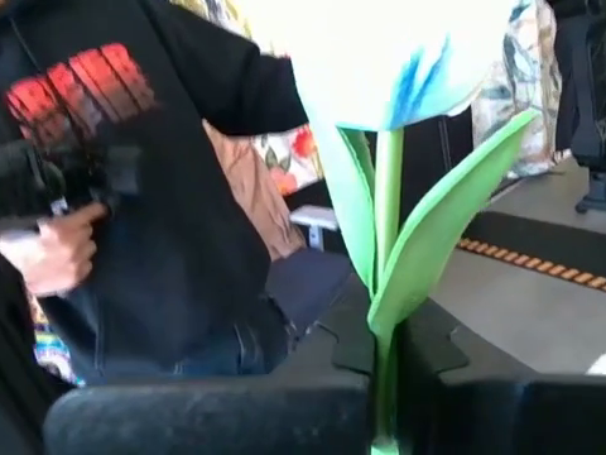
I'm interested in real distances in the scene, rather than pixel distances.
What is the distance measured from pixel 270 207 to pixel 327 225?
0.248 m

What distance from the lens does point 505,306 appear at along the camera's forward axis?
1.969 metres

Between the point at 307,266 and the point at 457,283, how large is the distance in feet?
3.722

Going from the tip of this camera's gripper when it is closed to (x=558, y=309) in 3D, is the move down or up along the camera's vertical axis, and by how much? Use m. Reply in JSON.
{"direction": "down", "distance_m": 0.361}

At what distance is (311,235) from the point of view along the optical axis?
1739 millimetres

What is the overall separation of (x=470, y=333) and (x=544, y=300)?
7.230 feet

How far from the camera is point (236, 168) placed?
158.3 cm

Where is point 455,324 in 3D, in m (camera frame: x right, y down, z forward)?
(0.028, 0.018, 0.074)

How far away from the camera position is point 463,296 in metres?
2.157

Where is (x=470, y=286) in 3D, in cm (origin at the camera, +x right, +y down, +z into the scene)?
(93.1, 32.6, 223.1)

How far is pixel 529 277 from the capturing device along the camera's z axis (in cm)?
214.1

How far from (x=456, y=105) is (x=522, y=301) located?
2205 mm

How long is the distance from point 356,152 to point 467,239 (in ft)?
9.475

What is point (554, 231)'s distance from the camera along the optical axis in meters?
2.514

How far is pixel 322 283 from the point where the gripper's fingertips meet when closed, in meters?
1.340

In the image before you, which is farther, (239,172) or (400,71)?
(239,172)

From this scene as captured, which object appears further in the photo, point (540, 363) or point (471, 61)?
point (540, 363)

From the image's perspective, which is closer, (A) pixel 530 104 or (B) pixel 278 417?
(B) pixel 278 417

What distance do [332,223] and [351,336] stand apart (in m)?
1.485

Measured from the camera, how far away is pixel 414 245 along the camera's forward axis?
0.257ft

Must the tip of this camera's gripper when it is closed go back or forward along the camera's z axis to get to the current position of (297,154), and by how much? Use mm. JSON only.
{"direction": "forward", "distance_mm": 1848}

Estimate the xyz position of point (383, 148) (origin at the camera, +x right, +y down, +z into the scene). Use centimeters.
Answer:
(1.6, -1.5, 8.0)

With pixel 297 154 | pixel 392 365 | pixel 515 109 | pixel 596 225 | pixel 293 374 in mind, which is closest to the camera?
pixel 293 374

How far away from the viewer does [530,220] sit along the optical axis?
2760mm

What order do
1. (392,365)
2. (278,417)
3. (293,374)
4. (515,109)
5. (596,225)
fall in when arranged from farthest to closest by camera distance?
(515,109) > (596,225) > (392,365) > (293,374) > (278,417)

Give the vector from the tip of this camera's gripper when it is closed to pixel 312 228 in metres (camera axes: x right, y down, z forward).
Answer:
(0.024, -0.016, 1.602)

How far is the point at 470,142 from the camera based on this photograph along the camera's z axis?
307.1 cm
